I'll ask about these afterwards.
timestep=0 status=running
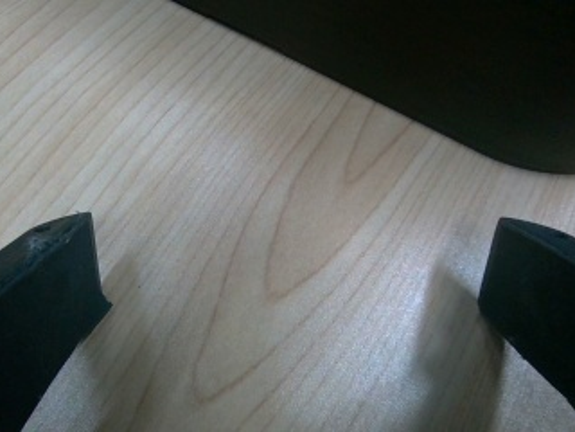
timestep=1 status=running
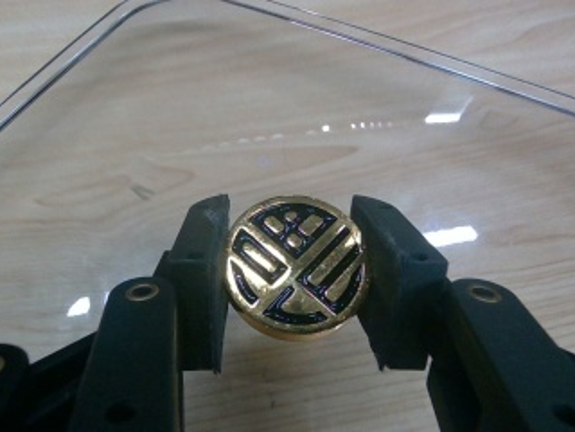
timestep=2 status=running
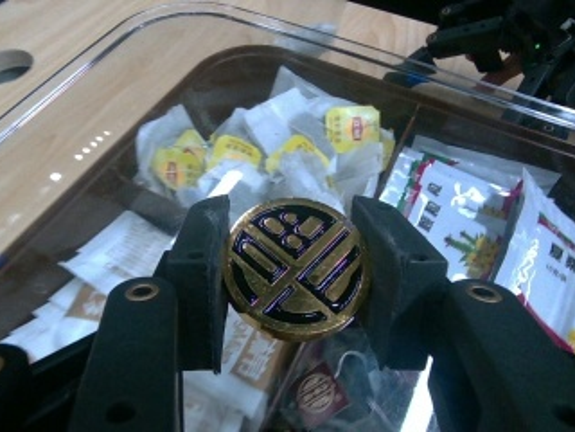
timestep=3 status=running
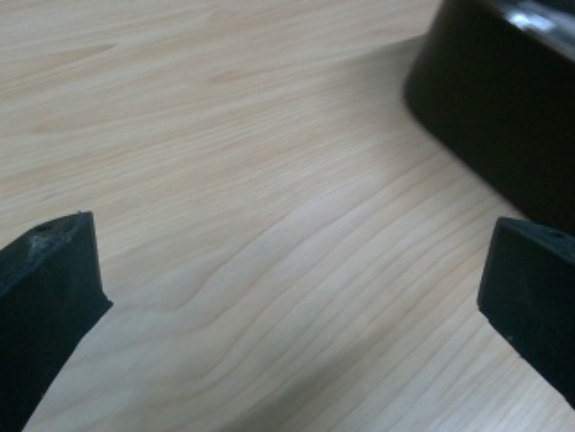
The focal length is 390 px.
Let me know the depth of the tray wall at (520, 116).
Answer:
roughly 0.170m
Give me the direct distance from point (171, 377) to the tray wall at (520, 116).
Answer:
roughly 0.169m
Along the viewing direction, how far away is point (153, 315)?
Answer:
roughly 0.132m
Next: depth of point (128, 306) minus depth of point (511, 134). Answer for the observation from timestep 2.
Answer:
roughly -0.158m
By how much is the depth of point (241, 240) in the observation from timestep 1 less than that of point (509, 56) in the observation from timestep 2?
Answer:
0.203m
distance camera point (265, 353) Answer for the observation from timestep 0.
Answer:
roughly 0.090m
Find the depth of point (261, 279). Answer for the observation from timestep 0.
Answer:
roughly 0.097m
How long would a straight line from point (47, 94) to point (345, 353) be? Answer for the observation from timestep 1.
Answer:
roughly 0.173m
